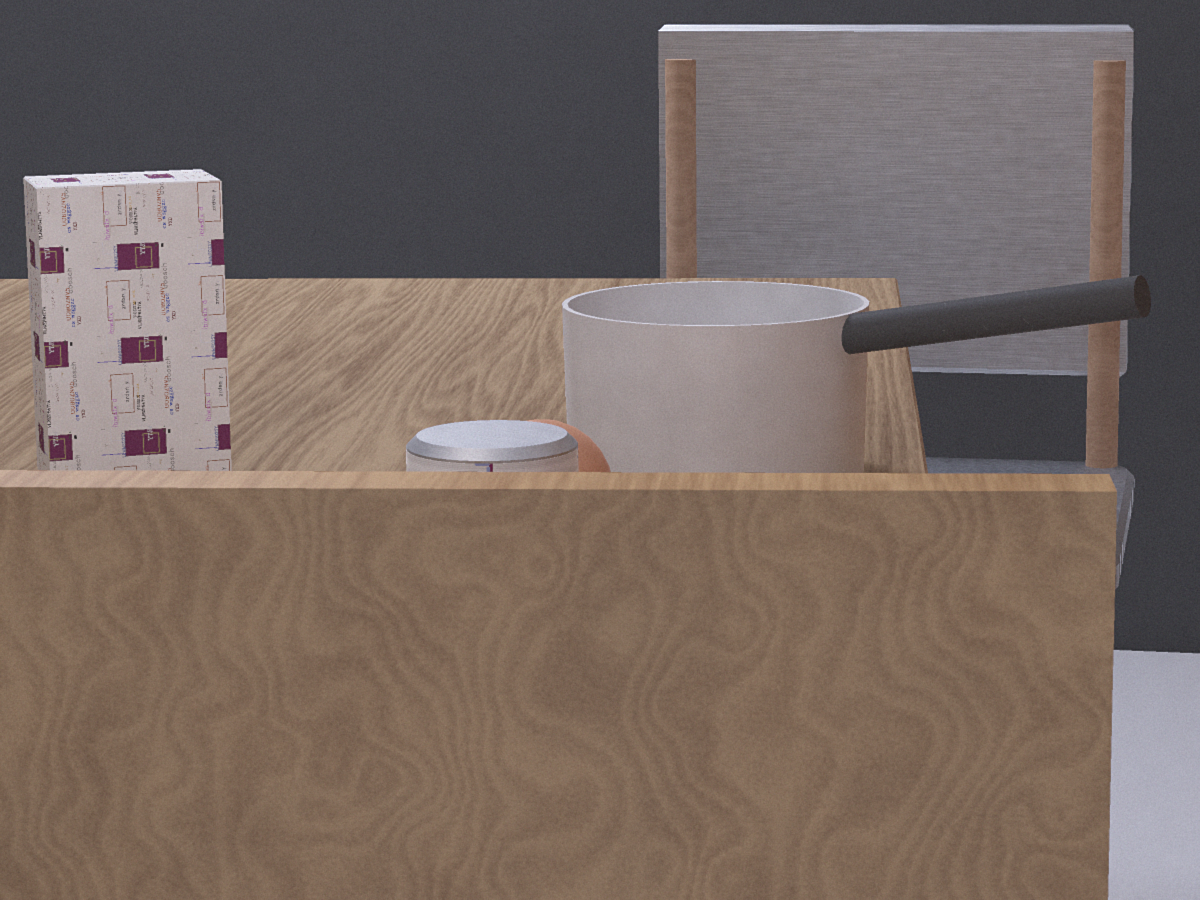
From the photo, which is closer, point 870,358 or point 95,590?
point 95,590

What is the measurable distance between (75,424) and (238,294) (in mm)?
781

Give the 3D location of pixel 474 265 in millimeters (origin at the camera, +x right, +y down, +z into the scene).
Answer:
(-162, -239, 3961)

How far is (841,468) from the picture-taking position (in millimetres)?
1661

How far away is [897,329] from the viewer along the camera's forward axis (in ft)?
5.33

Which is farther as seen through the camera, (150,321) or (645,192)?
(645,192)

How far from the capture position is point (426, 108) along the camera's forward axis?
12.906 ft

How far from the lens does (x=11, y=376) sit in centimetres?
204.8

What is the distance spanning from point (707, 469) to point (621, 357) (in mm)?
75

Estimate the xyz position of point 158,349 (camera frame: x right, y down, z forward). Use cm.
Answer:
(-23.8, -5.4, 164.8)

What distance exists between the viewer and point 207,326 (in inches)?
65.12

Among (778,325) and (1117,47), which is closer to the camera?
(778,325)

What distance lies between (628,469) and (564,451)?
48.5 cm

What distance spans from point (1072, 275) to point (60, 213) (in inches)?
51.00

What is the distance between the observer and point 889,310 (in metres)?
1.63

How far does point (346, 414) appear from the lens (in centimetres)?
189.5

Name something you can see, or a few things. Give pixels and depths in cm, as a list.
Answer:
- pot [770, 369]: 161.8 cm

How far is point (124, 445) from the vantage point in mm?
1652
